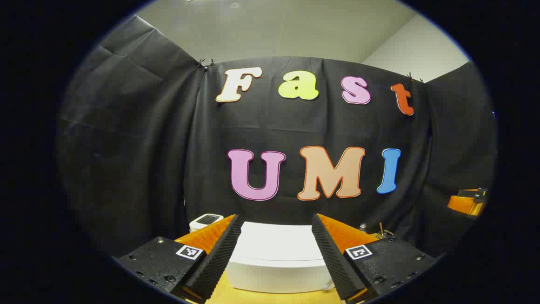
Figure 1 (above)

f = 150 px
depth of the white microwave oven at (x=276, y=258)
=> It's 29.9 cm away.
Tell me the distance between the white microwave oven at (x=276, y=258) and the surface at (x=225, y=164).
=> Best guess: 60.4 cm.
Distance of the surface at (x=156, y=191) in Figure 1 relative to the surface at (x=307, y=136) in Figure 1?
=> They're about 84.7 cm apart.
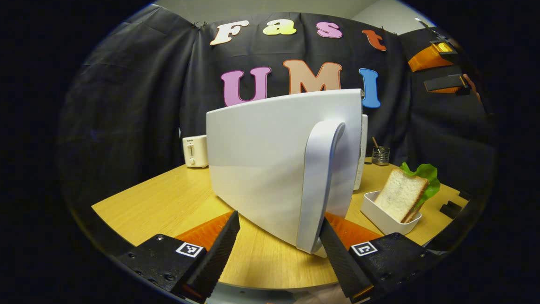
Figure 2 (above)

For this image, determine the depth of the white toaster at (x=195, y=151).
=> 64.0 cm, roughly.
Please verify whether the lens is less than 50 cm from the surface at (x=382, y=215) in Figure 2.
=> Yes
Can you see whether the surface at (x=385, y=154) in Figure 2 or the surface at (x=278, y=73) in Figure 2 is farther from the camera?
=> the surface at (x=278, y=73) in Figure 2
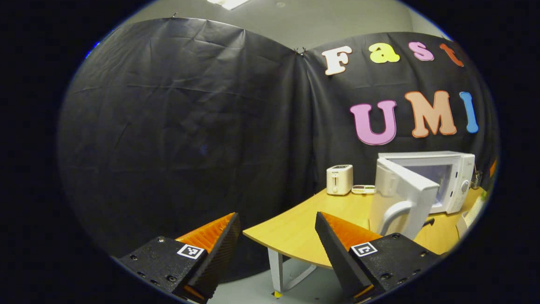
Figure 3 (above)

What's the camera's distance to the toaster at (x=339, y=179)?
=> Roughly 71.9 cm.
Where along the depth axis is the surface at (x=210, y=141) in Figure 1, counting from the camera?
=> Around 81.1 cm.
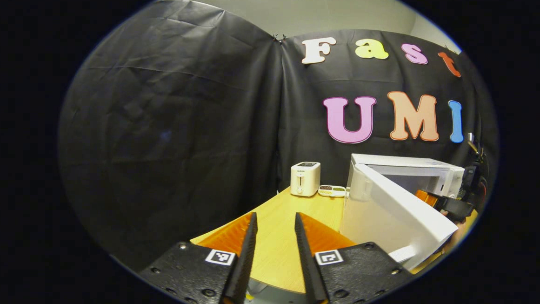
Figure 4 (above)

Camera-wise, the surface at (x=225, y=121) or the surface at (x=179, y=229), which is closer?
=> The surface at (x=179, y=229) is nearer the lens.
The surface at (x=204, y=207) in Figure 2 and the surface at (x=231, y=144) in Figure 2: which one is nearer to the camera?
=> Should be the surface at (x=231, y=144) in Figure 2.
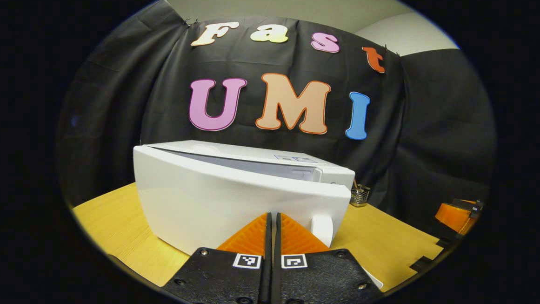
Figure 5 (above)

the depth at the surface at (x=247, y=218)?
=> Somewhere near 14.1 cm.
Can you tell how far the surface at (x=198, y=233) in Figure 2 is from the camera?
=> The camera is 9.1 cm from the surface at (x=198, y=233) in Figure 2.
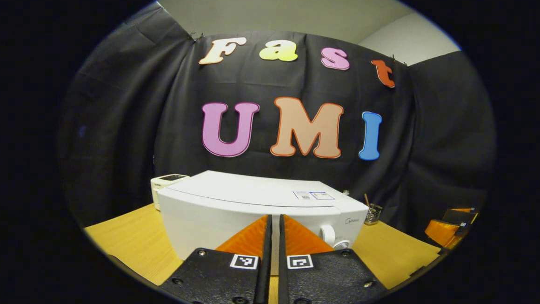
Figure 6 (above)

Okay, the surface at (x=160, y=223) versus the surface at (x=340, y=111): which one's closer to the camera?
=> The surface at (x=160, y=223), by the look of it.
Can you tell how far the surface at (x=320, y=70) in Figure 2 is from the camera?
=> Roughly 68.3 cm from the viewpoint.
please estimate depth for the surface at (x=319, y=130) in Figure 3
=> Looks like 102.2 cm.
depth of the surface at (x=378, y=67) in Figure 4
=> Depth: 56.5 cm.
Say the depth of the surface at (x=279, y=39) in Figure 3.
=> Approximately 105.1 cm.
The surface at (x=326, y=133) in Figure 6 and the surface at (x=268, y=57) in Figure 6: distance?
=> Approximately 59.3 cm.
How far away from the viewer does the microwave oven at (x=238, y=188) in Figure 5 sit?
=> Maybe 13.9 cm.
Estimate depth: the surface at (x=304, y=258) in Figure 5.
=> 6.3 cm.
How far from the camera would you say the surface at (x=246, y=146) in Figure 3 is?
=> It's roughly 69.6 cm from the lens.
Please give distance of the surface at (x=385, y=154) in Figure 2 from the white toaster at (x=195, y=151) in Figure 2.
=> Somewhere around 93.7 cm.
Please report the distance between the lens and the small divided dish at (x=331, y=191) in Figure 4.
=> I'd say 71.1 cm.
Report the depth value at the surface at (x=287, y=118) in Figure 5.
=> That's 65.5 cm.
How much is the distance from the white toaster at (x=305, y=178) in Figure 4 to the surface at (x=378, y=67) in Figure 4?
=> I'd say 86.9 cm.
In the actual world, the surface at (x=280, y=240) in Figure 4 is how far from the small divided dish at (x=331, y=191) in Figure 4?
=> Best guess: 47.0 cm.
